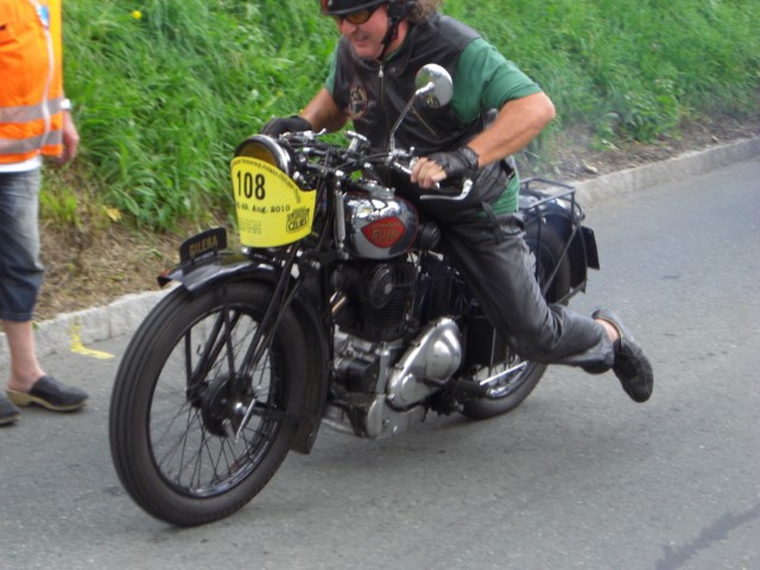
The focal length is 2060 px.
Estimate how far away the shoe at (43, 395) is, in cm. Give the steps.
Opposite edges: (9, 390), (87, 401)
Physical size across the view ≈ 25.6 cm
Size in the image = √((87 - 9)² + (401 - 390)²) = 79 px
Distance = focal length × physical size / size in the image = 2060 × 25.6 / 79 = 667.5 cm
